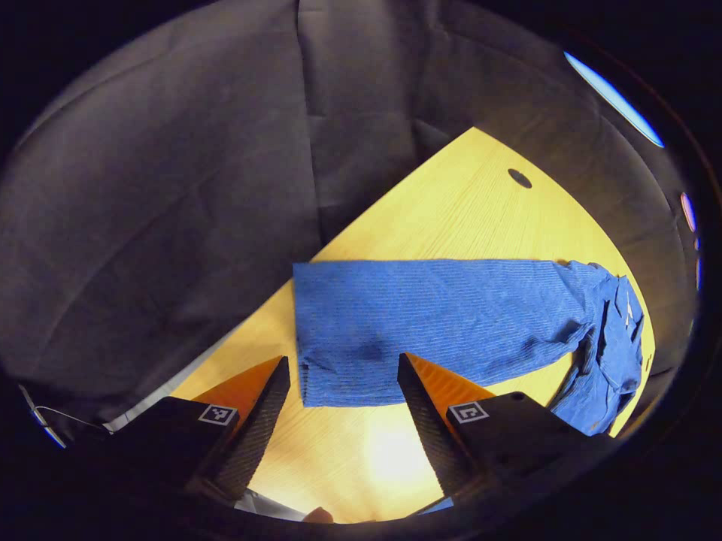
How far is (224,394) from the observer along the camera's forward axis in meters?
0.086

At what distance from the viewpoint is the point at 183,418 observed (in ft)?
0.180

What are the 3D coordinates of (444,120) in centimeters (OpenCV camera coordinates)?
(19.1, -37.0, 40.6)

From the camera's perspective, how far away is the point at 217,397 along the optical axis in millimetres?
81

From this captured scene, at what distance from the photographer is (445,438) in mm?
65

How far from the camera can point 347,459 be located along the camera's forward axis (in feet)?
0.520

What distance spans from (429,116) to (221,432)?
2.018 feet

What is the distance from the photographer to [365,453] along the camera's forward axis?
0.163 metres

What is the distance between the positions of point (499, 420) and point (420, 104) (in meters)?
0.590

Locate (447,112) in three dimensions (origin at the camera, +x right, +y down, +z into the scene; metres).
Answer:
(0.192, -0.380, 0.382)

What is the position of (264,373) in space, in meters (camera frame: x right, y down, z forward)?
(-0.051, 0.063, 0.111)

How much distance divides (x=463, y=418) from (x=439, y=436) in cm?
1.4

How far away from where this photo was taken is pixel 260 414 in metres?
0.078

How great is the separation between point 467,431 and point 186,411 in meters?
0.106

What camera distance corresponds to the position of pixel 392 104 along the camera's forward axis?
0.401 meters

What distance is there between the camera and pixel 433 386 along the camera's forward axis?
101 millimetres
